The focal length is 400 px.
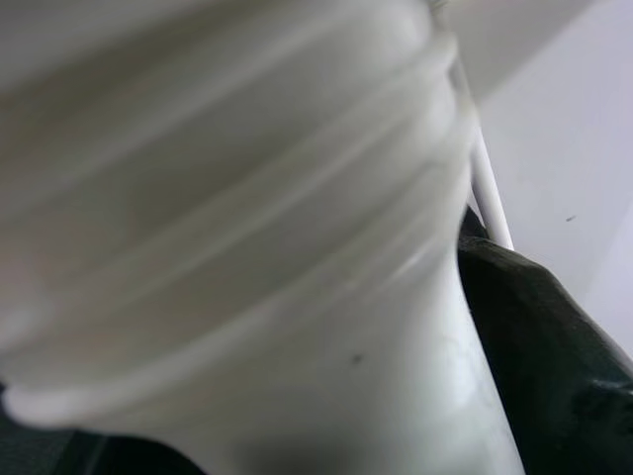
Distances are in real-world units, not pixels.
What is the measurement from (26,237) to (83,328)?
0.079 ft

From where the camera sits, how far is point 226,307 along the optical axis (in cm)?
8.0

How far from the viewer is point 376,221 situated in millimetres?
86

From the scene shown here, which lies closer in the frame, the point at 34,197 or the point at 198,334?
the point at 198,334

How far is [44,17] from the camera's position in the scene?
10.5 centimetres

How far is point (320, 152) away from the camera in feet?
0.298

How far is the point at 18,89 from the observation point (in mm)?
95

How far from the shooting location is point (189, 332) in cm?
7.3

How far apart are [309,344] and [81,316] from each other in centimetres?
4.7

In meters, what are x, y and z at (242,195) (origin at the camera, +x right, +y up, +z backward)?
(-0.020, 0.011, -0.104)

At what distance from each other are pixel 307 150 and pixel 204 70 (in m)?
0.040

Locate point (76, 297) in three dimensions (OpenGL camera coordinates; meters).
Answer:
(-0.052, -0.013, -0.086)

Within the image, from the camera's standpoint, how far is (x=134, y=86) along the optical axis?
0.110 m

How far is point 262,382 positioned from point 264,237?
34 millimetres

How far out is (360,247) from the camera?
0.295ft

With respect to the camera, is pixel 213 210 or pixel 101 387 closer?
pixel 101 387

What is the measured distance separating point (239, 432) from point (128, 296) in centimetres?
3.4

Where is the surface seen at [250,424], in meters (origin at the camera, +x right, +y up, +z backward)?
(-0.012, -0.032, -0.069)

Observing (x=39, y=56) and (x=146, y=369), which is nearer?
(x=146, y=369)

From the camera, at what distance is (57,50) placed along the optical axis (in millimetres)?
108
